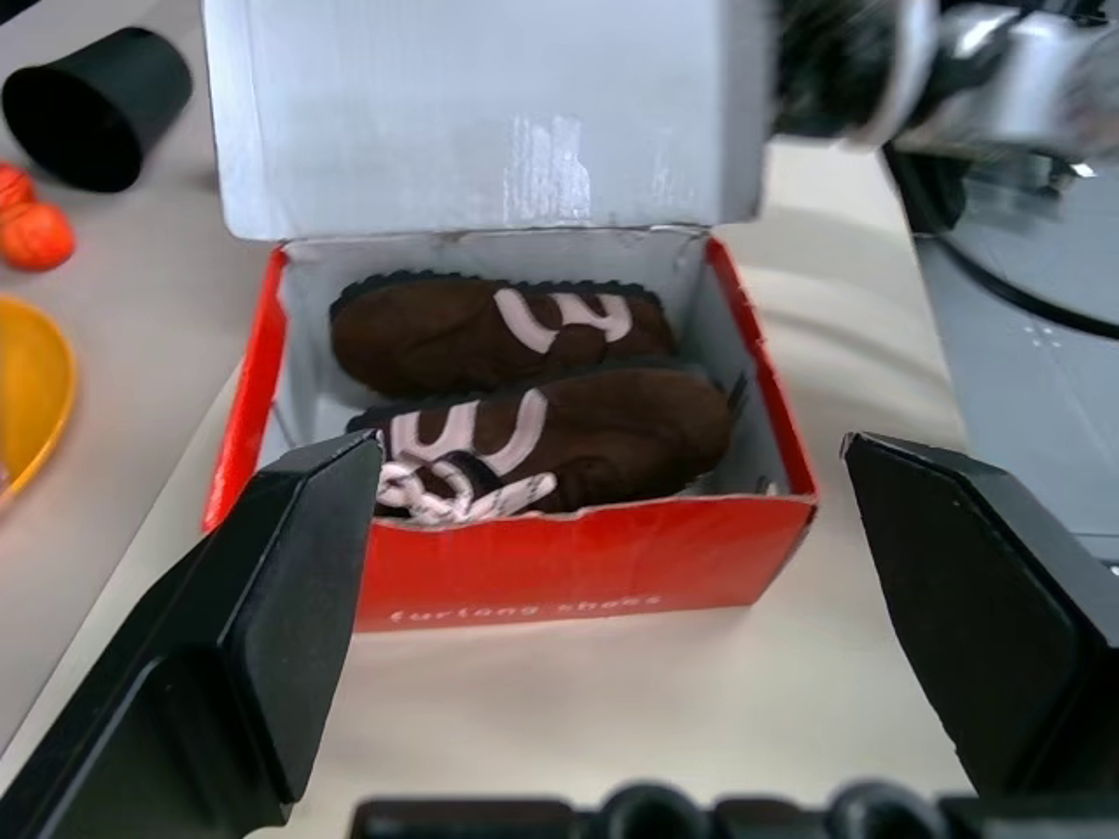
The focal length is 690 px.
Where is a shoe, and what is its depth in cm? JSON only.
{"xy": [417, 336], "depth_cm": 29.1}
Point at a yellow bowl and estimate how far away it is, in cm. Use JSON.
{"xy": [37, 357], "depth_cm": 34.6}
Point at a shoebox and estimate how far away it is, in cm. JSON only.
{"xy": [572, 140], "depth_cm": 27.8}
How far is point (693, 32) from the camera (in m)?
0.27
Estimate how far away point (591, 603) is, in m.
0.27
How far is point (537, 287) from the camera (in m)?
0.31
